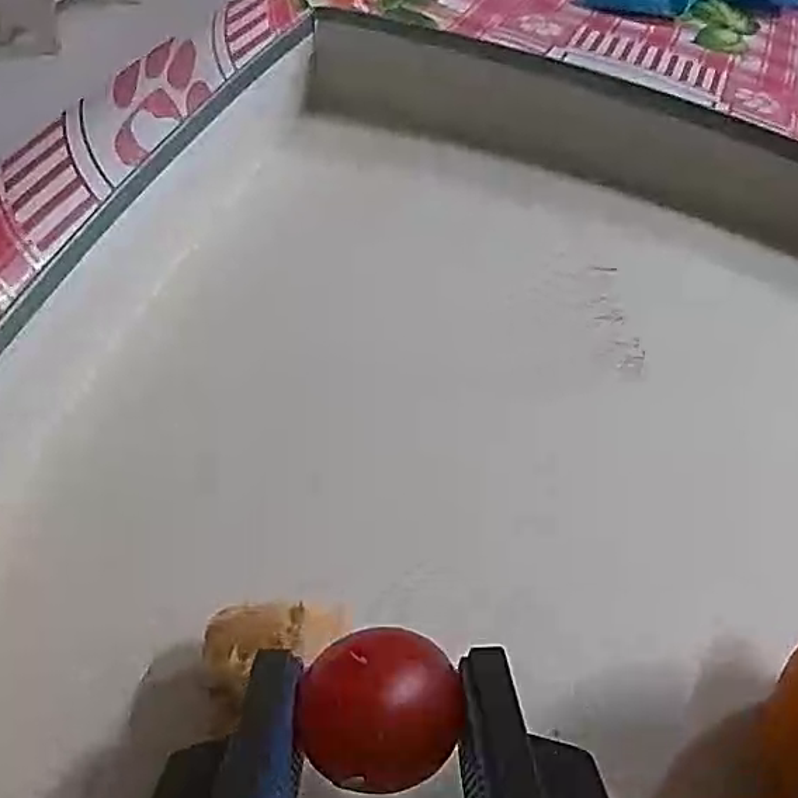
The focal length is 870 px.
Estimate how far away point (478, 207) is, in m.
0.246
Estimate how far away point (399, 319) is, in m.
0.216
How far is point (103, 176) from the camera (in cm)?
22.4
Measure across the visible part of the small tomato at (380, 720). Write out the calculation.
Physical size: about 2.3 cm
Endpoints: (380, 627), (380, 794)
Size in the image = 794 - 627 = 167 px
